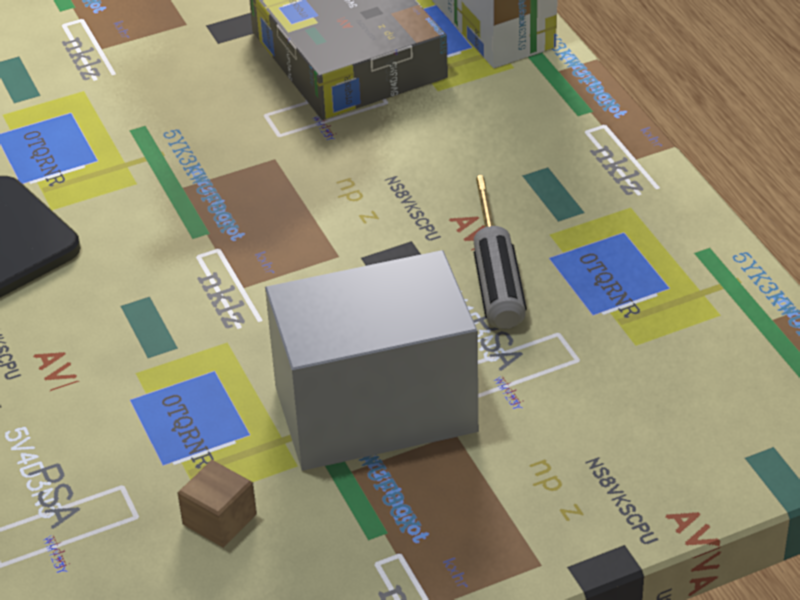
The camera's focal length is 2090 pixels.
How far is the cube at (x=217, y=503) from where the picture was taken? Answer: The camera is separated from the cube at (x=217, y=503) by 0.811 meters.
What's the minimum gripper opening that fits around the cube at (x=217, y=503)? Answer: A grasp on the cube at (x=217, y=503) requires a jaw opening of about 0.030 meters.
